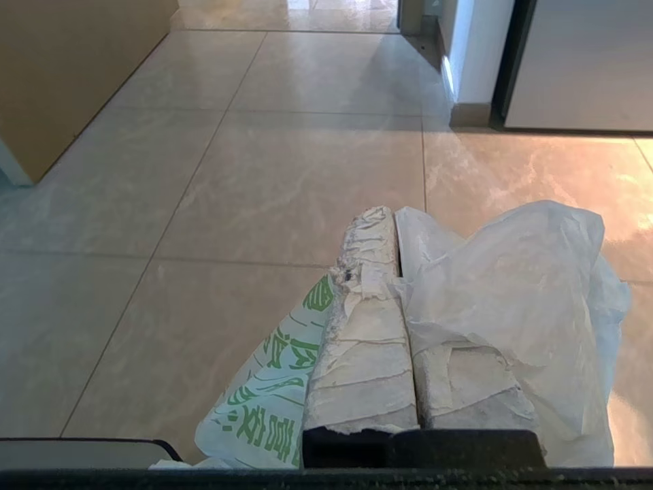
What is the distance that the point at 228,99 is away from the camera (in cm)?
147.7

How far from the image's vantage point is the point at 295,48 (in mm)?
1719

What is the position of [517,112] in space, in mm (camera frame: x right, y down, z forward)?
(541, -376, 1212)

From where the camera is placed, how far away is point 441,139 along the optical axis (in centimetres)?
126.8

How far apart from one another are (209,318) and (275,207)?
333 mm

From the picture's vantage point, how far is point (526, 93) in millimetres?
1169

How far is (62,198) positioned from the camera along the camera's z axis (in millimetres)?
1170

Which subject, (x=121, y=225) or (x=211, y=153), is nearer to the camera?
(x=121, y=225)

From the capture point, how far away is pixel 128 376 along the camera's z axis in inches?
32.21

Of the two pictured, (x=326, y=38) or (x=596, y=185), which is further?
(x=326, y=38)

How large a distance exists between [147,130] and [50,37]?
12.80 inches

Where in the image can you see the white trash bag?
(273,401)

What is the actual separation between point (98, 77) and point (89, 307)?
86.6 cm

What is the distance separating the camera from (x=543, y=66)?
1112 millimetres

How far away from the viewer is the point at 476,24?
43.58 inches

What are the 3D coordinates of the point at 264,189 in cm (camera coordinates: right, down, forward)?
(-16.0, -14.3, 115.3)

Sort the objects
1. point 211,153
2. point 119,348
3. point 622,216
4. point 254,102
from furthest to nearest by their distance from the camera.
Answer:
point 254,102 > point 211,153 > point 622,216 > point 119,348

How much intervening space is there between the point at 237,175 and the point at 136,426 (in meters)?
0.67
